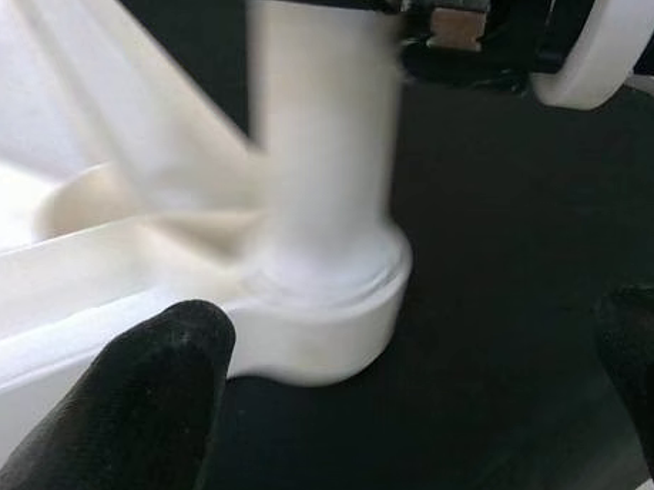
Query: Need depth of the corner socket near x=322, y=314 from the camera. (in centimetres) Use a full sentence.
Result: The camera sees the corner socket near x=322, y=314 at a depth of 18.8 cm.
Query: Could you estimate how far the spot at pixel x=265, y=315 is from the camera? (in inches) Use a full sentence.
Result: The estimated depth of the spot at pixel x=265, y=315 from the camera is 7.4 in.
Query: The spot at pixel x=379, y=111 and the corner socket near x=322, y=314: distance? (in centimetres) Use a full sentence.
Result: In the real scene, the spot at pixel x=379, y=111 and the corner socket near x=322, y=314 are separated by 6.8 cm, point to point.
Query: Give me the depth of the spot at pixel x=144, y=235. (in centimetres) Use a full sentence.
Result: From the viewpoint of this photo, the spot at pixel x=144, y=235 is 17.8 cm away.
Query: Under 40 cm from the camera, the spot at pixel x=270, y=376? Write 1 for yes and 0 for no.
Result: 1
